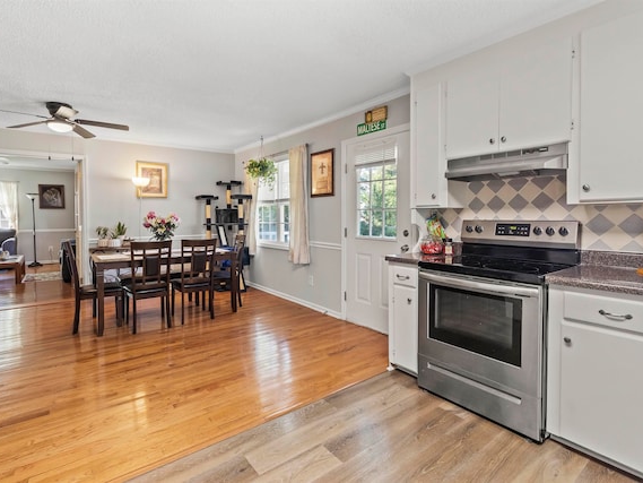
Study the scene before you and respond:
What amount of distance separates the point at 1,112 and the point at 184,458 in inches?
176

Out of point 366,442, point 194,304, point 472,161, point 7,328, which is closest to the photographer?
point 366,442

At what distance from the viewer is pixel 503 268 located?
214 cm

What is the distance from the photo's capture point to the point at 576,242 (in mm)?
2287

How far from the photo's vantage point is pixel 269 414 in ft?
7.18

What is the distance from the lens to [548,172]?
231 centimetres

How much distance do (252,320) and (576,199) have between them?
10.6ft

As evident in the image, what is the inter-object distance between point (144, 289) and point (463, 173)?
10.6ft

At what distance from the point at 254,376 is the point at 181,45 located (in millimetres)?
2441

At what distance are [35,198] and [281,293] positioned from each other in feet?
24.5

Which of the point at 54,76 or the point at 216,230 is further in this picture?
the point at 216,230

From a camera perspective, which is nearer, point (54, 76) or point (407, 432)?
point (407, 432)

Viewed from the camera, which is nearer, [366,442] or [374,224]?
[366,442]

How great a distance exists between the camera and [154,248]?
12.4ft

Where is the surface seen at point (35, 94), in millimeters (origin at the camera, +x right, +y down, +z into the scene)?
(-2776, -1424, 3417)

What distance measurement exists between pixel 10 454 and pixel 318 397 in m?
1.67

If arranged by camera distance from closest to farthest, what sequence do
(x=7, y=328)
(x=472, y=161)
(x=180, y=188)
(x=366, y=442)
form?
1. (x=366, y=442)
2. (x=472, y=161)
3. (x=7, y=328)
4. (x=180, y=188)

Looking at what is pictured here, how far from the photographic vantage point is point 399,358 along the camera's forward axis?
276cm

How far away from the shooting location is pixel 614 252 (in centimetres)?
216

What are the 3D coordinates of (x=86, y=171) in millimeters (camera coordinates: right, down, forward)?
(-3431, -1020, 5160)

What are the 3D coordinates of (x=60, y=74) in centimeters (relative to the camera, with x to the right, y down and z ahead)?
(-218, -140, 295)

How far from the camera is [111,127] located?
369 centimetres

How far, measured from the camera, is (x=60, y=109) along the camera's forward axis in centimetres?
355
